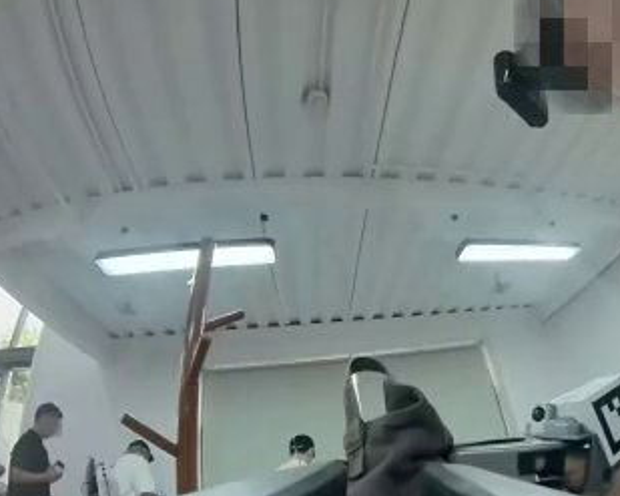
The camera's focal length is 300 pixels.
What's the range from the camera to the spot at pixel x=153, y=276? 2.61 metres
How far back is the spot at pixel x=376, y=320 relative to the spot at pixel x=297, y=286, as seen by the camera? 0.67 metres
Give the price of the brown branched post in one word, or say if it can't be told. Unknown
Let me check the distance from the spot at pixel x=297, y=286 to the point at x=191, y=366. 2.41 metres
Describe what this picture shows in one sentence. A low, upward-tilted view of a white room with a ridged ceiling, two lit rectangular lights, a brown branched post, a dark fabric item in front and a few people in the background.
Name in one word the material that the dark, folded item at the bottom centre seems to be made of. Fabric
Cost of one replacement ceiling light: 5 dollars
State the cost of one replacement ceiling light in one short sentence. One replacement ceiling light costs 5 dollars.
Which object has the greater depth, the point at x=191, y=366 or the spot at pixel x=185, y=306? the spot at pixel x=185, y=306
